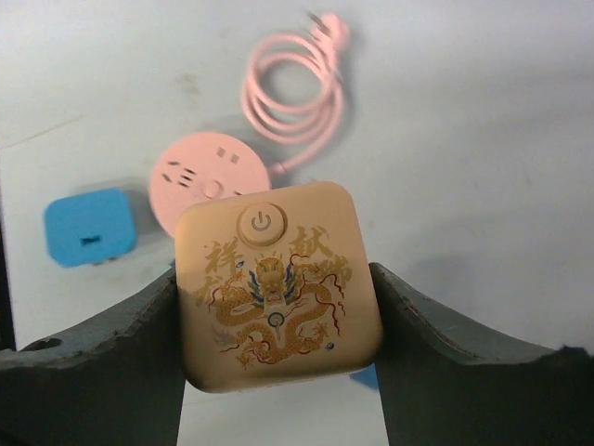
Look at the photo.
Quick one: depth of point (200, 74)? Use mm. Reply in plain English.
Seen from the camera, point (200, 74) lies at a depth of 372mm.

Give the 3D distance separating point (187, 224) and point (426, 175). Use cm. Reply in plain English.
The Euclidean distance from point (187, 224) to point (426, 175) measures 35.2cm.

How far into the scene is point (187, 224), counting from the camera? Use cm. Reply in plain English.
The depth of point (187, 224) is 12.0cm.

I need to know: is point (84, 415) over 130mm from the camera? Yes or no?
no

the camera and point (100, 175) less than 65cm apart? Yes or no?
yes

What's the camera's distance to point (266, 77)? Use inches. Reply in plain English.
Point (266, 77) has a depth from the camera of 15.3in.

